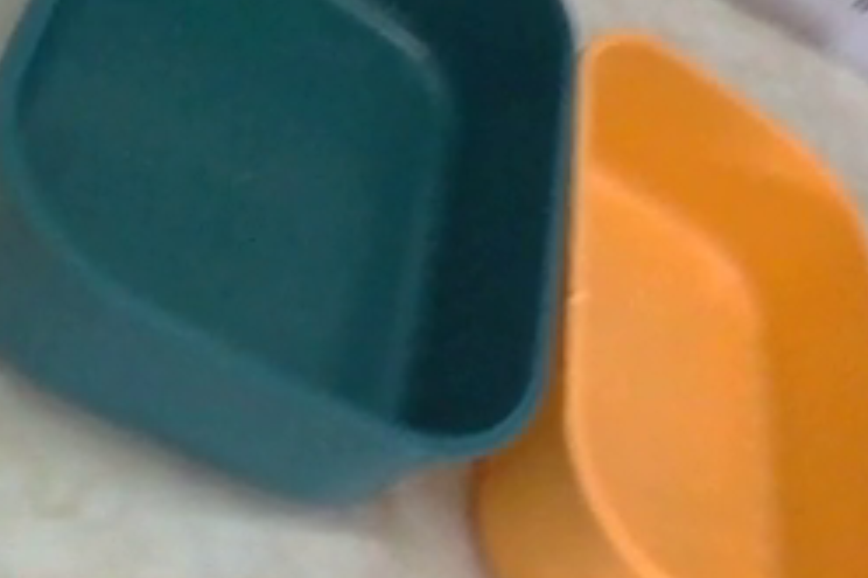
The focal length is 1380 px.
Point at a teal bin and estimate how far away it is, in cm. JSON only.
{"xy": [260, 211], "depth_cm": 43.9}
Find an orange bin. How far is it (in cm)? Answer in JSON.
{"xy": [698, 513], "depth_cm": 51.8}
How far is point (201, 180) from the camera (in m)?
0.428
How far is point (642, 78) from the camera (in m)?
0.540
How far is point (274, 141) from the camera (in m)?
0.458
